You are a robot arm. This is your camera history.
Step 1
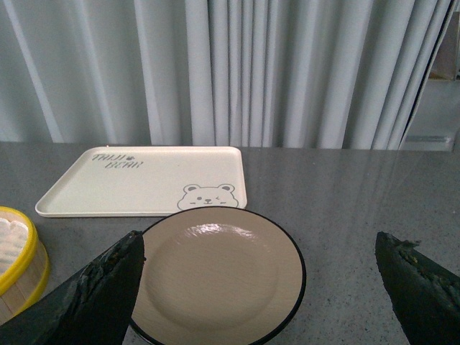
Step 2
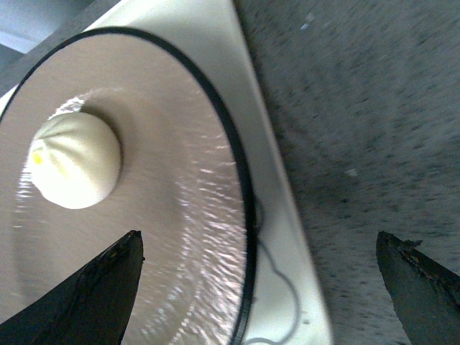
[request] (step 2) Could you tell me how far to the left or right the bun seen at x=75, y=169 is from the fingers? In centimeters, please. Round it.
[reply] Left by 10 centimeters
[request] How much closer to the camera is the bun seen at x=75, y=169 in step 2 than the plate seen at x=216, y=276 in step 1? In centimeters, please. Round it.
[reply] 20 centimeters
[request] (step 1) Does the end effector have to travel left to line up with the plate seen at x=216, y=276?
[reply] Yes
